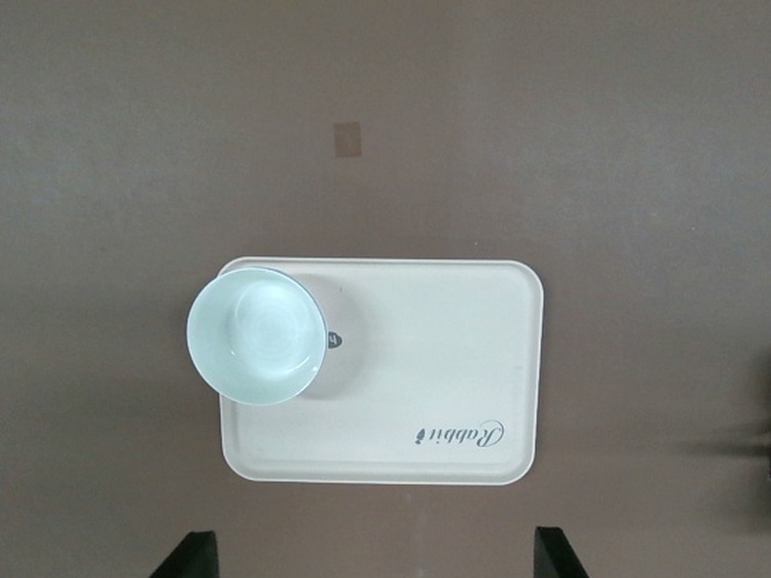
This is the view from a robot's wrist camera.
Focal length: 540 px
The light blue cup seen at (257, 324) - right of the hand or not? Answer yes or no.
no
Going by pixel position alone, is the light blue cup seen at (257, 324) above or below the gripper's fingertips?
above
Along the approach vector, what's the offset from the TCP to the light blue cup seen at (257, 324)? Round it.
about 13 in
